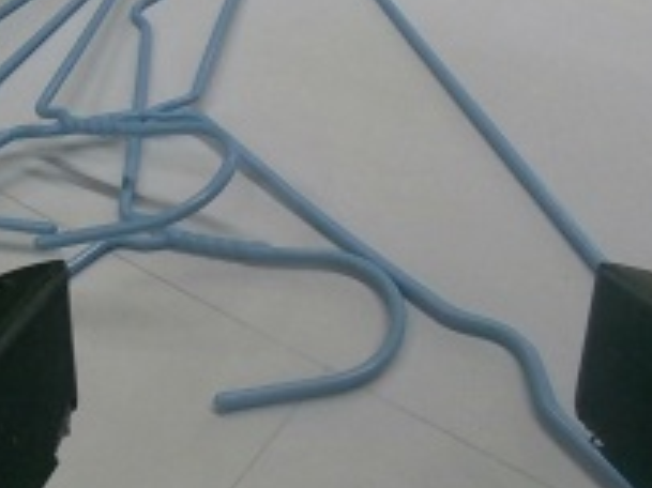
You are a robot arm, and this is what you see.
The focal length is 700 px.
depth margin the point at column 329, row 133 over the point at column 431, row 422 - 8.4 centimetres
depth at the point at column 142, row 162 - 25.3 centimetres
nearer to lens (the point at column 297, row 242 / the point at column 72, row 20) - the point at column 297, row 242
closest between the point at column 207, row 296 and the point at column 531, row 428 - the point at column 531, row 428
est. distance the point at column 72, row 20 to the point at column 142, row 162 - 12.1 centimetres
